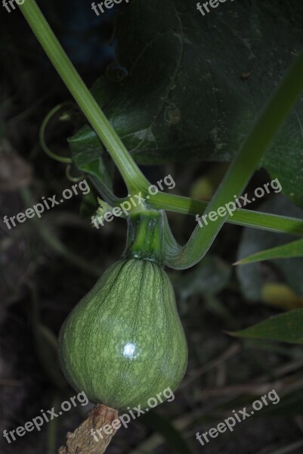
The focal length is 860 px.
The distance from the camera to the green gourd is 55.2 centimetres.
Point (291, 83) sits 45.6 centimetres from the camera.
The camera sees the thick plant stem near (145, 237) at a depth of 59.1 centimetres.
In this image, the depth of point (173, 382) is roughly 56.5 centimetres.
